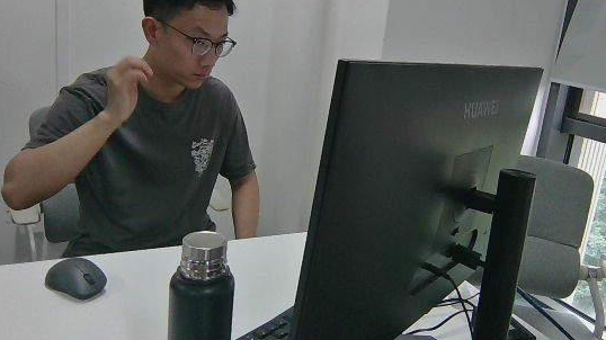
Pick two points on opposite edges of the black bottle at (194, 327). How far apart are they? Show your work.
Physical size ≈ 6.6 cm
Opposite edges: (168, 326), (229, 329)
Size in pixels = √((229 - 168)² + (329 - 326)²) = 61 px
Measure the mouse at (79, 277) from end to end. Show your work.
Physical size ≈ 9.6 cm
Opposite edges: (51, 267), (104, 287)
Size in pixels = √((104 - 51)² + (287 - 267)²) = 57 px
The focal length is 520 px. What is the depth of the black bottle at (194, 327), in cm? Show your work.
Distance from the camera = focal length · physical size / size in pixels = 520 · 6.6 / 61 = 56.3 cm
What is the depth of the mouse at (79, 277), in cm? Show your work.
Distance from the camera = focal length · physical size / size in pixels = 520 · 9.6 / 57 = 87.6 cm
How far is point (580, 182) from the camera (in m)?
1.60
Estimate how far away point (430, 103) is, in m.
0.50
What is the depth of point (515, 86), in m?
0.70
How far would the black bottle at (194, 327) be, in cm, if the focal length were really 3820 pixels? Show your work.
Distance from the camera = focal length · physical size / size in pixels = 3820 · 6.6 / 61 = 413.3 cm
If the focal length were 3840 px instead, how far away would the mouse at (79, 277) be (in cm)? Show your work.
Distance from the camera = focal length · physical size / size in pixels = 3840 · 9.6 / 57 = 646.7 cm
